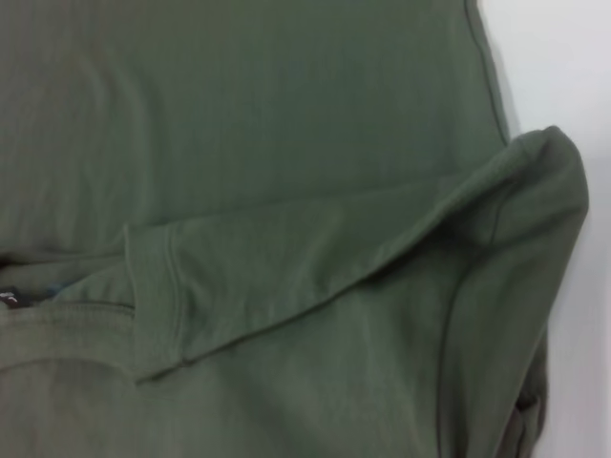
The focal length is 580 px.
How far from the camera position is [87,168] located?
34.6 cm

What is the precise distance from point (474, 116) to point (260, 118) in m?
0.111

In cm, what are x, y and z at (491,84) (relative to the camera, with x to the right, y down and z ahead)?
(7.7, -6.3, 25.0)

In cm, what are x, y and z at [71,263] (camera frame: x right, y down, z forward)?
(-13.2, 1.8, 32.1)

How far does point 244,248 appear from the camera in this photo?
272 mm

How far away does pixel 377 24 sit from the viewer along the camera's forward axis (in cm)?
29.1

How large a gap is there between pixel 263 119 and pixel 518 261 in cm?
15.2

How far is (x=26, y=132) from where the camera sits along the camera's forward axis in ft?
1.272

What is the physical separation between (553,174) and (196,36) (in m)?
0.232

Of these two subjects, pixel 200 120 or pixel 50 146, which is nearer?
pixel 200 120

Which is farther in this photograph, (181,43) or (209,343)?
(181,43)

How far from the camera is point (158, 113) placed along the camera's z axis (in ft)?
1.105

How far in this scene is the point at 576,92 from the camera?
9.25 inches

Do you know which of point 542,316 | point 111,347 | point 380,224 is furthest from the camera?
point 111,347

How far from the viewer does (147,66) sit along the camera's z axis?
0.358 m

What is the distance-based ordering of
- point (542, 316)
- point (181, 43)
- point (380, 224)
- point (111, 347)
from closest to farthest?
1. point (542, 316)
2. point (380, 224)
3. point (111, 347)
4. point (181, 43)

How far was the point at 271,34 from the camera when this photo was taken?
321mm

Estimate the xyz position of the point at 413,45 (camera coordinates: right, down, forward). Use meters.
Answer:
(0.049, -0.088, 0.276)

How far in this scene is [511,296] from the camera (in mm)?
206

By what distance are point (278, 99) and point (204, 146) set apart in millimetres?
47

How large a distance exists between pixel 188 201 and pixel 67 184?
95 mm

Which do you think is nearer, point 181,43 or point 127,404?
point 127,404

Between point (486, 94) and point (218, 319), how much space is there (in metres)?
0.154
